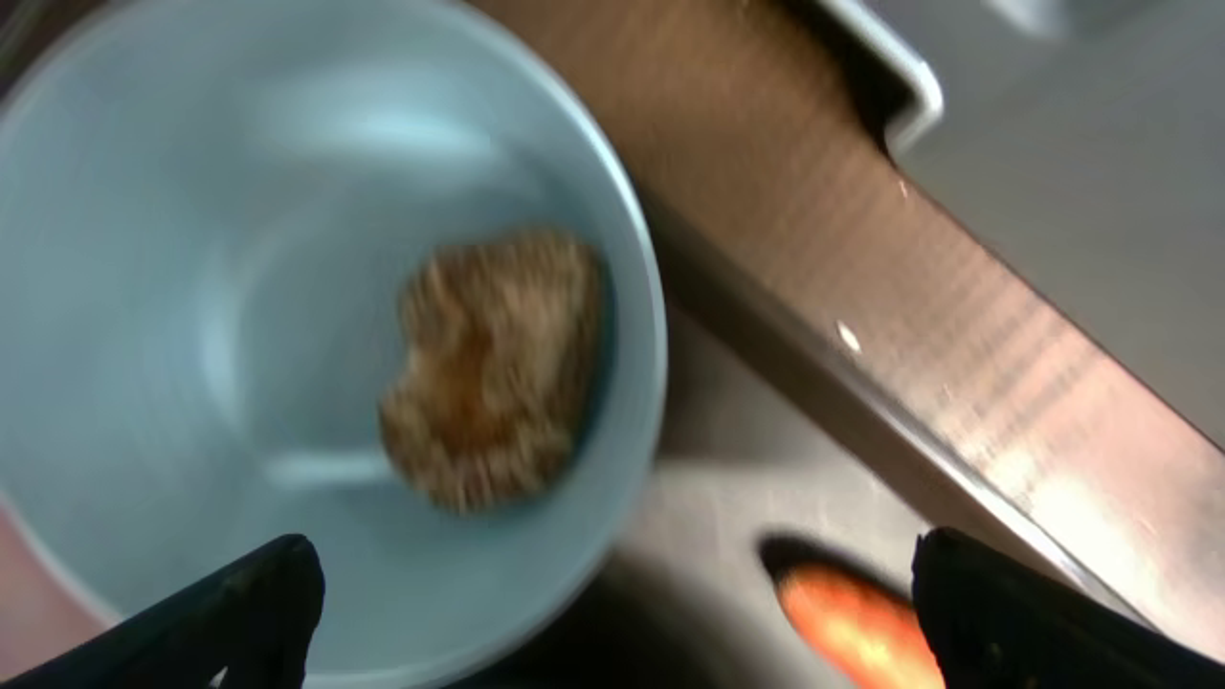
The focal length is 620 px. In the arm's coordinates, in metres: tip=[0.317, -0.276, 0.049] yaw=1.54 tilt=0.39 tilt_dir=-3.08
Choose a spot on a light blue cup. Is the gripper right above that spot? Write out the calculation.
Light blue cup: pixel (257, 144)
Going straight down, the gripper lands at: (622, 470)
Gap right in the picture ~ -0.080 m
Gap up in the picture ~ 0.074 m
Picture right, in the arm's axes = (cos(yaw), sin(yaw)) = (cos(1.54), sin(1.54)) = (0.031, 1.000)
Picture up, in the arm's axes = (-sin(yaw), cos(yaw)) = (-1.000, 0.031)
Move = gap right * picture right + gap up * picture up = -0.080 * (0.031, 1.000) + 0.074 * (-1.000, 0.031) = (-0.076, -0.078) m
Target = tip + move = (0.317, -0.276) + (-0.076, -0.078) = (0.241, -0.354) m
Length of the move = sqrt((-0.076)**2 + (-0.078)**2) = 0.109 m
Lined up (within 0.02 m)? 0.109 >= 0.02, so no
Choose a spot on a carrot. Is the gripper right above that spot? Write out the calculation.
Carrot: pixel (852, 622)
Going straight down, the gripper lands at: (622, 470)
Gap right in the picture ~ 0.051 m
Gap up in the picture ~ -0.029 m
Picture right, in the arm's axes = (cos(yaw), sin(yaw)) = (cos(1.54), sin(1.54)) = (0.031, 1.000)
Picture up, in the arm's axes = (-sin(yaw), cos(yaw)) = (-1.000, 0.031)
Move = gap right * picture right + gap up * picture up = 0.051 * (0.031, 1.000) + (-0.029) * (-1.000, 0.031) = (0.031, 0.050) m
Target = tip + move = (0.317, -0.276) + (0.031, 0.050) = (0.348, -0.226) m
Length of the move = sqrt(0.031**2 + 0.050**2) = 0.059 m
Lined up (within 0.02 m)? 0.059 >= 0.02, so no
